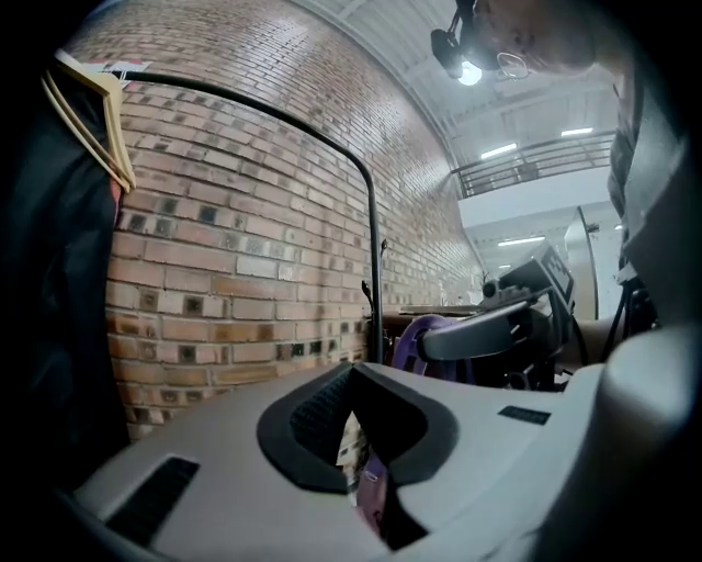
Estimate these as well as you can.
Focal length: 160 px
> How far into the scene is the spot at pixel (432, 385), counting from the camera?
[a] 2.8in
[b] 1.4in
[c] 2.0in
a
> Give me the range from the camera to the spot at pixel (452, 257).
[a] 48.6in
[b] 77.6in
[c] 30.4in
b
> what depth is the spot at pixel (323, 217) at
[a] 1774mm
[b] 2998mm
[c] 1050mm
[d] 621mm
d
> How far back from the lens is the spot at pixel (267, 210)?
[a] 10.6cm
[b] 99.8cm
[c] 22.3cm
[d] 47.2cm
d
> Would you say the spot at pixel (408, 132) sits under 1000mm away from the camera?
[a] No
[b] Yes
a
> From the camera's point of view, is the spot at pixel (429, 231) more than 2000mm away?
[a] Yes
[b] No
b
